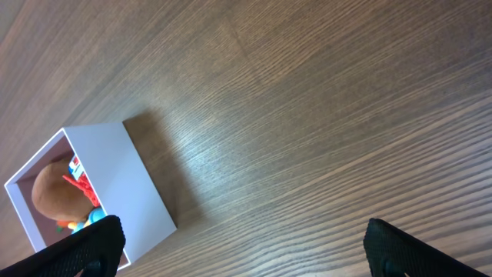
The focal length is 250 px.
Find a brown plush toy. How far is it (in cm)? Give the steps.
Location: (60, 201)
Opposite edges: (44, 168), (71, 220)
Size in pixels = √((71 − 44)² + (220 − 168)²) = 59 px
Real size ≈ 8.7 cm
Depth = focal length × real size ÷ size in pixels = 250 × 8.7 ÷ 59 = 36.9 cm
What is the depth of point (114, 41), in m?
0.377
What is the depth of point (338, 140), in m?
0.273
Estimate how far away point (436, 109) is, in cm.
23.5
